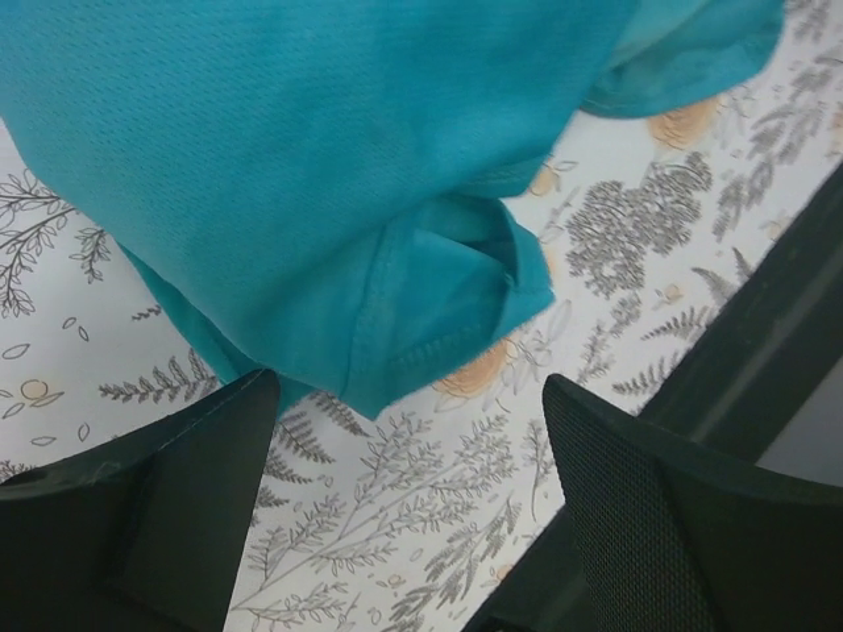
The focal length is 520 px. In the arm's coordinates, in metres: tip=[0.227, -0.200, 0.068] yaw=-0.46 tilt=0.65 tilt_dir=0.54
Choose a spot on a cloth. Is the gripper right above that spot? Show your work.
Cloth: pixel (297, 165)
Where the gripper would land: (391, 366)
Error right in the image ~ -0.031 m
Error up in the image ~ 0.062 m
Image right, in the arm's axes = (cos(yaw), sin(yaw)) = (cos(-0.46), sin(-0.46)) = (0.896, -0.444)
Image up, in the arm's axes = (-sin(yaw), cos(yaw)) = (0.444, 0.896)
Move = error right * image right + error up * image up = -0.031 * (0.896, -0.444) + 0.062 * (0.444, 0.896) = (0.000, 0.069) m
Target = tip + move = (0.227, -0.200) + (0.000, 0.069) = (0.227, -0.131) m
Distance to move = sqrt(0.000**2 + 0.069**2) = 0.069 m
Lined up (within 0.02 m)? 0.069 >= 0.02, so no
